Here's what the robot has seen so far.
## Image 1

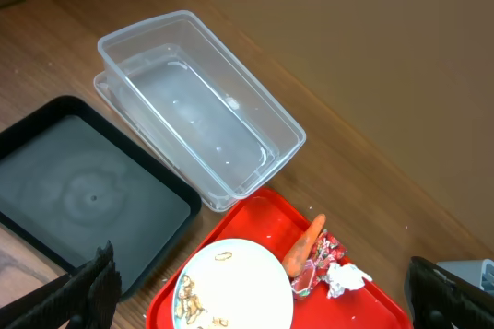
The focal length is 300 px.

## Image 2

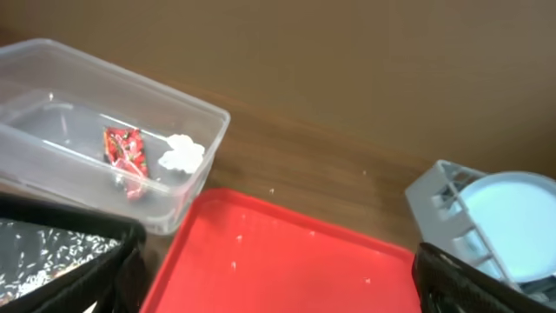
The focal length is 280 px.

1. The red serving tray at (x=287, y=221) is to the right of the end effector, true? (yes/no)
yes
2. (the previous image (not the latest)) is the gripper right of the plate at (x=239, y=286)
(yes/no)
yes
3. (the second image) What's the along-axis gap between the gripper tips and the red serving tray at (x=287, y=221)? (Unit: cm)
Approx. 29.2 cm.
